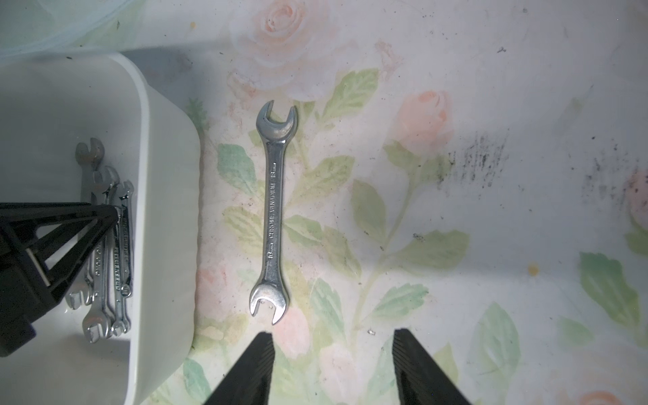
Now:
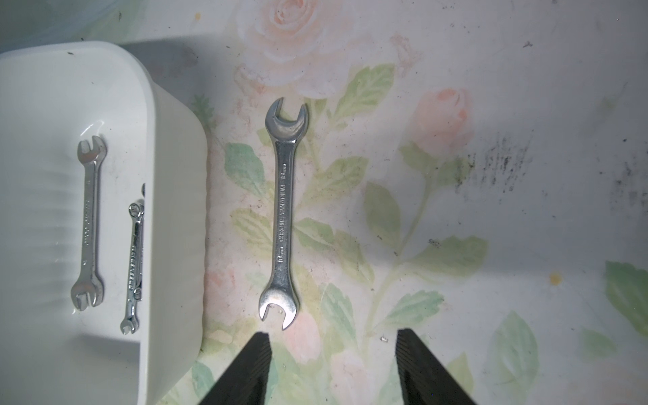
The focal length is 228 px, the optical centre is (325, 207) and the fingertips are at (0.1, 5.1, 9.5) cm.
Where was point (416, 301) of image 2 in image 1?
[402, 294]
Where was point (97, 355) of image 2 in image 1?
[88, 355]
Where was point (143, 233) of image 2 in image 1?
[136, 233]
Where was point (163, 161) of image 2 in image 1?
[156, 159]
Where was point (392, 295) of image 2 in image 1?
[378, 289]
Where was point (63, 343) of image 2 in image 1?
[56, 344]
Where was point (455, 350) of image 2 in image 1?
[440, 341]
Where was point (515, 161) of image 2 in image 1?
[492, 158]
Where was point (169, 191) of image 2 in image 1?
[162, 189]
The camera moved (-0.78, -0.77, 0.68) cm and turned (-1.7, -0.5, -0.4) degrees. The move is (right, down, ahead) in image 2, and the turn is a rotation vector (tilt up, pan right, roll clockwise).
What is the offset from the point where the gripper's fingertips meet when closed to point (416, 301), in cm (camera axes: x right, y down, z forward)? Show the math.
Match in image 1: (402, 294)
Lens distortion: small
Corrected for the turn = (402, 294) rotated by (1.7, 0.5, 0.4) degrees = (403, 287)
Parallax in y = 287 - 301 = -14 px
Pixels from centre = 287 - 207 = 80 px
Depth = (focal length * move down - pixels from centre * move ahead) / parallax = (228 * (-0.77) - 80 * 0.68) / (-14) = (-175.56 - 54.4) / (-14) = -229.96 / (-14) = 16.4 cm
Right of the camera ≈ 6.6 cm
Down from the camera ≈ 6.3 cm
From the fingertips = (right, down, depth) - fingertips = (6.6, 6.3, 16.4) - (0.1, 5.1, 9.5) = (6.5, 1.2, 6.9) cm
Between the fingers? no
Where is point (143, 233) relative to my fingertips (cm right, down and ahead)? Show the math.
Match in image 1: (136, 233)
Lens distortion: small
Corrected for the turn = (136, 233) rotated by (1.7, 0.5, 0.4) degrees = (140, 225)
Parallax in y = 225 - 233 = -8 px, too small to triangulate
Estimated depth ≈ 20.9 cm
Right of the camera ≈ -16.8 cm
Down from the camera ≈ 2.2 cm
From the fingertips = (right, down, depth) - fingertips = (-16.8, 2.2, 20.9) - (0.1, 5.1, 9.5) = (-16.9, -2.9, 11.4) cm
Between the fingers? no
